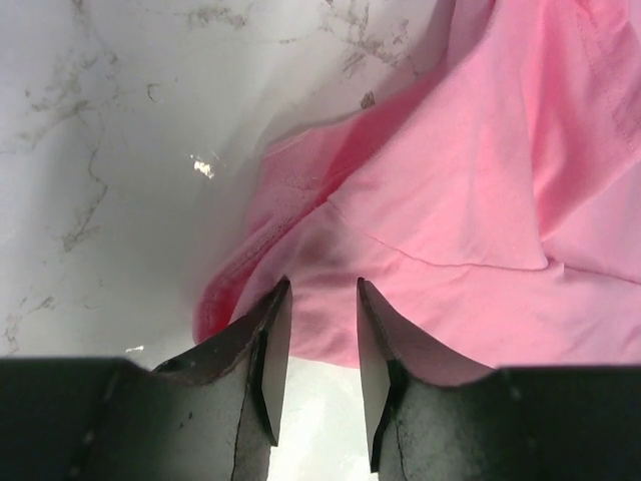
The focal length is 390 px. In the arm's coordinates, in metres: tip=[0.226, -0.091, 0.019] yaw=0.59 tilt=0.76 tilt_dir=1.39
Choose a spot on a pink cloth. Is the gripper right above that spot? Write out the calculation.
Pink cloth: pixel (479, 194)
Spot straight below the gripper: (307, 281)
Offset right in the picture ~ 0.088 m
Offset up in the picture ~ 0.027 m
Picture right, in the arm's axes = (cos(yaw), sin(yaw)) = (cos(0.59), sin(0.59)) = (0.831, 0.556)
Picture up, in the arm's axes = (-sin(yaw), cos(yaw)) = (-0.556, 0.831)
Move = offset right * picture right + offset up * picture up = 0.088 * (0.831, 0.556) + 0.027 * (-0.556, 0.831) = (0.058, 0.071) m
Goal = tip + move = (0.226, -0.091) + (0.058, 0.071) = (0.284, -0.020) m
Length of the move = sqrt(0.058**2 + 0.071**2) = 0.092 m
Lined up (within 0.02 m)? 0.092 >= 0.02, so no
